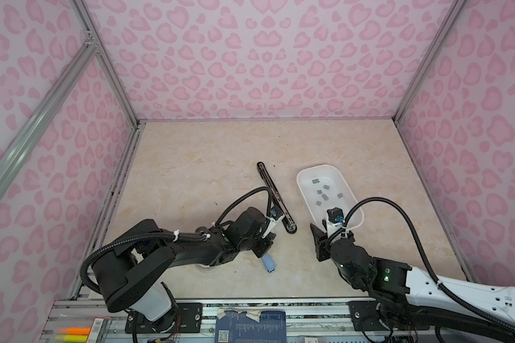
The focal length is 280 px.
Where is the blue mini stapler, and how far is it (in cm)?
(269, 264), 81.3 cm
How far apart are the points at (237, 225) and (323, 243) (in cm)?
22.3
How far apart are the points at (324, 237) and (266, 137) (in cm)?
54.4
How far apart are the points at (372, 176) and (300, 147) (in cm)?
29.5
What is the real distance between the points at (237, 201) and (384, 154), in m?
0.737
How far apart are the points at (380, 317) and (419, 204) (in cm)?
42.7
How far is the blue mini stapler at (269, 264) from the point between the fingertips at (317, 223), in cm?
18.5
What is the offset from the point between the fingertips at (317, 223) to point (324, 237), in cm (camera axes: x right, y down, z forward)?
-0.1, 1.2, -8.5
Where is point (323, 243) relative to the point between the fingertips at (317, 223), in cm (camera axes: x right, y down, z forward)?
-0.9, 1.9, -10.7
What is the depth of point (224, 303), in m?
0.783
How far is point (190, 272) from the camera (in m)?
0.833
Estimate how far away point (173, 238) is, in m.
0.520
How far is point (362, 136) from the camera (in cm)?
118.5
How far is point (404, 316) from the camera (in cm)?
62.9
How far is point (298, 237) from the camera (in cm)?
89.2
